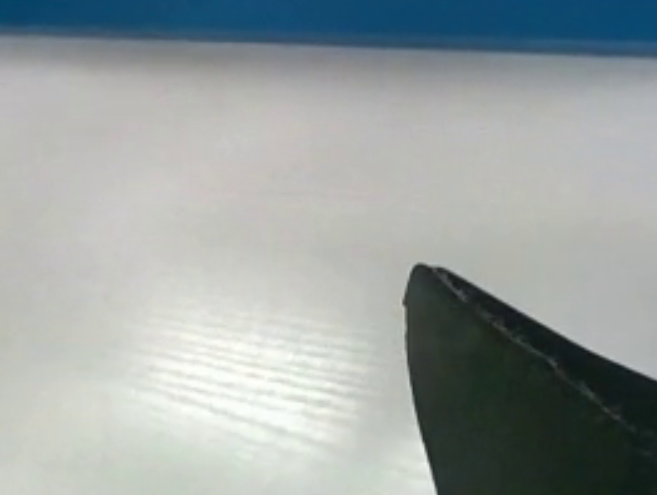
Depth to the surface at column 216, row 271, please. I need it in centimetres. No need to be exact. 47 cm.
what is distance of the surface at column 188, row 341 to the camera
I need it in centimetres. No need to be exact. 46 cm.
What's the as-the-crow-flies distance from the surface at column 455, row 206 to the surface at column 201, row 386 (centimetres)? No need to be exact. 14 cm.
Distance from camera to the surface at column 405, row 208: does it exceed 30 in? Nope.
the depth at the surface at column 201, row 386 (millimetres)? 453 mm.
